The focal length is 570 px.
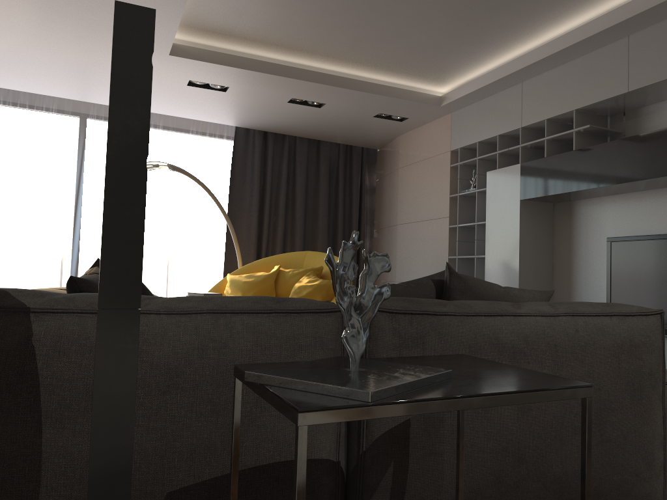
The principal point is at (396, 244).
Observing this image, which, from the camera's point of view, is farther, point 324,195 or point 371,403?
point 324,195

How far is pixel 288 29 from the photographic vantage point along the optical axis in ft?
14.9

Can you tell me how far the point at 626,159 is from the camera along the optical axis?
398 cm

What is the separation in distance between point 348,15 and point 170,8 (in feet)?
4.05

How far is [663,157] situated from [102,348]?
141 inches

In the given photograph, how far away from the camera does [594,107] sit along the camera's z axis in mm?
4375

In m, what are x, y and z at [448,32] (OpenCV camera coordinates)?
(0.41, -1.66, 4.51)

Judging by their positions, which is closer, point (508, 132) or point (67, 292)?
point (67, 292)

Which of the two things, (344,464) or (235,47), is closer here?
(344,464)

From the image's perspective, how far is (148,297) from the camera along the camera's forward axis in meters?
1.52

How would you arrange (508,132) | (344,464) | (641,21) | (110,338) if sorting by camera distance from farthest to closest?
(508,132) > (641,21) > (344,464) > (110,338)

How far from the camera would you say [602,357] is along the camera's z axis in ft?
5.85

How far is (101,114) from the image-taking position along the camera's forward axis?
21.3ft

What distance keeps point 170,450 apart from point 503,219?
163 inches

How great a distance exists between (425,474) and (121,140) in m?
1.13

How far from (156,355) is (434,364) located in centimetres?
68

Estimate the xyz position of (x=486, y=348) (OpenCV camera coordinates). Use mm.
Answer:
(261, 304, 1672)

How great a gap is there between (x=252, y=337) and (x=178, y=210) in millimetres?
5979

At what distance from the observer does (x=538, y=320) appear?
1.75m

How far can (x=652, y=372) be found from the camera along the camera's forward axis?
1.85m

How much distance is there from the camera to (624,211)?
445 centimetres

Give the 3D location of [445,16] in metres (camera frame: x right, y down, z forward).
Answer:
(0.36, -1.68, 4.23)

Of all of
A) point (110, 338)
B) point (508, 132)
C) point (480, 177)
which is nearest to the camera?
point (110, 338)
